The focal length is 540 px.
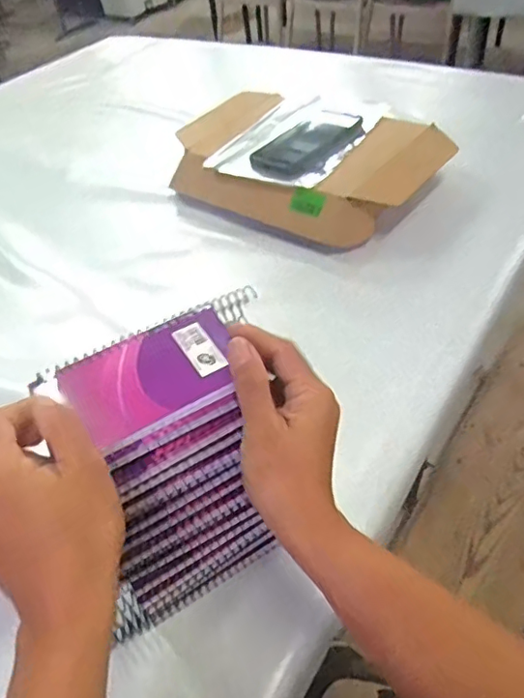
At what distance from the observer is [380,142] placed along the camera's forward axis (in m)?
0.73

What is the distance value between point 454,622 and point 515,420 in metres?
1.03

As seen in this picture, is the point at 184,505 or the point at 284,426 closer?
the point at 284,426

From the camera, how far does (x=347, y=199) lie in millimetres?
658

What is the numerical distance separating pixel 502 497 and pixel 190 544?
918mm

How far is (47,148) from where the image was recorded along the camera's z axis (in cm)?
101.3

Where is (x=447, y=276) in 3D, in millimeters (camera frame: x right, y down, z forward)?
(223, -87, 648)

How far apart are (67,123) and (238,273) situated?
0.60 m

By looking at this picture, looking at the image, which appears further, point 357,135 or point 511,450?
point 511,450

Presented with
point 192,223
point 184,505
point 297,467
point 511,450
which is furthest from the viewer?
point 511,450

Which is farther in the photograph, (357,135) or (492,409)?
(492,409)

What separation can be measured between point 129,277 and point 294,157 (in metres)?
0.28

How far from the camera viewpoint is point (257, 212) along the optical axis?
2.387ft

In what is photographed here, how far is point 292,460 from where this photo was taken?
0.30 meters

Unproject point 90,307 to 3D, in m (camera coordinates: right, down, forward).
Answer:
(-0.220, -0.053, 0.690)

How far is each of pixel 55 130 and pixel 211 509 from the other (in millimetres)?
926

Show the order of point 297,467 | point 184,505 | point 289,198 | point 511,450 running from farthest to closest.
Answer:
point 511,450 > point 289,198 > point 184,505 > point 297,467

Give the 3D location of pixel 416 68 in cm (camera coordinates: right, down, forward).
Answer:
(31.1, -56.6, 108.6)

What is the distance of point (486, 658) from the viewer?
10.86 inches

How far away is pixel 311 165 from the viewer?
72.2cm

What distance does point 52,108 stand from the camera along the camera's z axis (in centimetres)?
104.8

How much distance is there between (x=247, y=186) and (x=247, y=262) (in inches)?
4.40

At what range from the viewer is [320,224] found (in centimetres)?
68.1
